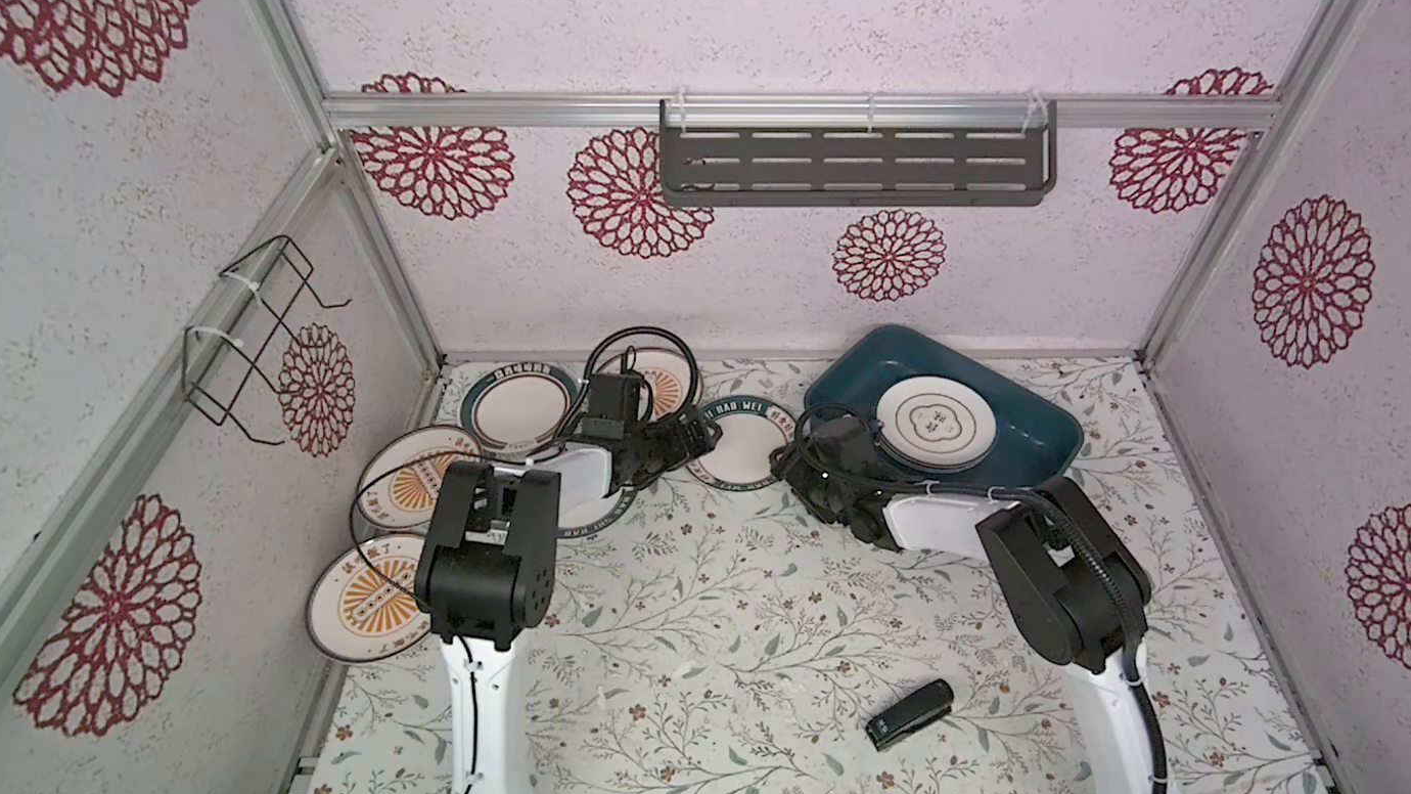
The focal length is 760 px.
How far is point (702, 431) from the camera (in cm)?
98.6
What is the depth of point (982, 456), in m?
1.079
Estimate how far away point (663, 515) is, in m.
1.051
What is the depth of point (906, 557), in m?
1.012
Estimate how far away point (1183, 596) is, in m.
0.975
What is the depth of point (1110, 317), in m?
1.254
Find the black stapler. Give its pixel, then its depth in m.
(940, 694), 0.849 m
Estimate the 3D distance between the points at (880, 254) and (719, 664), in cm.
64.2
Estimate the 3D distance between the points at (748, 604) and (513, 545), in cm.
42.9
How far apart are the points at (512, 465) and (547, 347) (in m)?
0.670
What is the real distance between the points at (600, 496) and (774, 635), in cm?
29.4
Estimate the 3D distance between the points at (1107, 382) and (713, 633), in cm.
75.1
